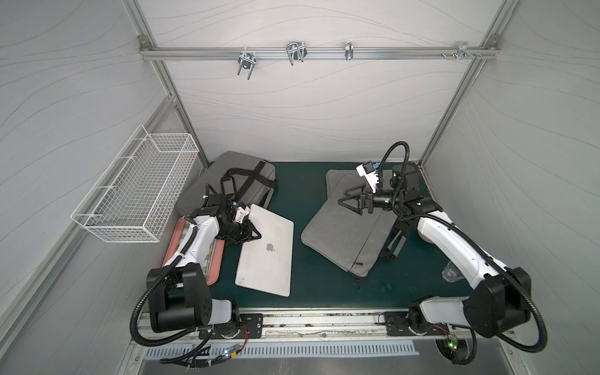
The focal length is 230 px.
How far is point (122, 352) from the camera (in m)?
0.708
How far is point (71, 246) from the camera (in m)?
0.519
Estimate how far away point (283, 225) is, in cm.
98.6
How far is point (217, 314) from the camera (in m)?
0.566
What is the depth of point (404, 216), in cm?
60.2
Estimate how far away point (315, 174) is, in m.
1.160
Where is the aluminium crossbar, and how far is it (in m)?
(145, 52), 0.778 m
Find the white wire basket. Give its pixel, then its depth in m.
(137, 196), 0.705 m
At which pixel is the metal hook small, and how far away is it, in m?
(349, 52), 0.798 m
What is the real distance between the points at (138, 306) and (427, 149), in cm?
128.2
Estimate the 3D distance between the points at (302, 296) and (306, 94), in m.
0.792
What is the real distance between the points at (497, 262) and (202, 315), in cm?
57.9
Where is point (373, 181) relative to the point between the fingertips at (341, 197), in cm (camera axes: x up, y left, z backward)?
5.1, -8.6, 5.8
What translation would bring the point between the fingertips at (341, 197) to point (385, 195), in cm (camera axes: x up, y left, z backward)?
0.9, -12.0, 6.8
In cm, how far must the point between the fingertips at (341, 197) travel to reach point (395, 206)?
17.4
